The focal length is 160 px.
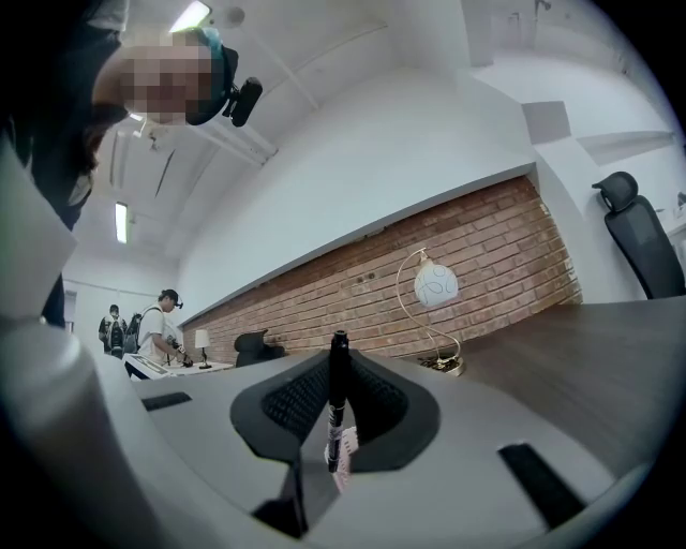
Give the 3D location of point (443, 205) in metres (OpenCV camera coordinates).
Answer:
(0.539, -0.353, 0.753)

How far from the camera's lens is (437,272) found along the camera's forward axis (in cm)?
42.6

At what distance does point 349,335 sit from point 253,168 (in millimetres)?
2176

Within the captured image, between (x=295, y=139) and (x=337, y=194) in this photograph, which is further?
(x=295, y=139)

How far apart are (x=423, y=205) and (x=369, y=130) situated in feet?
2.400

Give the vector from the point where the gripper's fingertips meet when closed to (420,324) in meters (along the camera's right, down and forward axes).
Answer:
(0.374, 0.199, 0.591)

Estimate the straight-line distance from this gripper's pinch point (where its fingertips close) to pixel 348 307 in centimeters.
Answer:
82.2

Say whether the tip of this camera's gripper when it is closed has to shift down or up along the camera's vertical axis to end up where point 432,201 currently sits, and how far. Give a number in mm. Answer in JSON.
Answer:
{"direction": "up", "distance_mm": 392}

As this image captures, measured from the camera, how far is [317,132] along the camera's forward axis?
1199 millimetres

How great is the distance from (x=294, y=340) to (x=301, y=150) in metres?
1.587

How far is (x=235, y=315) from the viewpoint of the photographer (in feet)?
4.874

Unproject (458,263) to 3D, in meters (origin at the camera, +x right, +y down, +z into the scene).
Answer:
(0.554, -0.037, 0.680)

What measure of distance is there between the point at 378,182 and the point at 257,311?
53.40 inches

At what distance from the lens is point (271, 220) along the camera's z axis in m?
1.212

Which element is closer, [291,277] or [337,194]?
[337,194]

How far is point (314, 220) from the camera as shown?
0.978 meters

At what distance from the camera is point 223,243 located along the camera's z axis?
5.345 feet

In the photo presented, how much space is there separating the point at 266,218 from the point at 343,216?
2.512 feet

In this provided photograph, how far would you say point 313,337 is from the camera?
985 mm

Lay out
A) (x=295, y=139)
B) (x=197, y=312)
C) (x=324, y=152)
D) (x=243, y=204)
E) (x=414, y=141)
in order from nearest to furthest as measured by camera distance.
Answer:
1. (x=414, y=141)
2. (x=324, y=152)
3. (x=295, y=139)
4. (x=243, y=204)
5. (x=197, y=312)

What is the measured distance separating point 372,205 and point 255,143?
1645 millimetres

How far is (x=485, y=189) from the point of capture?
647 millimetres

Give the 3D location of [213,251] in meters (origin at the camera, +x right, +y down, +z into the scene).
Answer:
(-1.666, -0.251, 1.756)

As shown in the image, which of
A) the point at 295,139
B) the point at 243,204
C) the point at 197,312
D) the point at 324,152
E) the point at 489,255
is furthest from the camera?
the point at 197,312

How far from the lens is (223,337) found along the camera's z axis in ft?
5.165

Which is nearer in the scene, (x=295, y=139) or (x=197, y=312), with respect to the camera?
(x=295, y=139)

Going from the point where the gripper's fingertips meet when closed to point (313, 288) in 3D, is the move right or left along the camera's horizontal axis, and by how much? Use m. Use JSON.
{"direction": "left", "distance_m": 0.187}
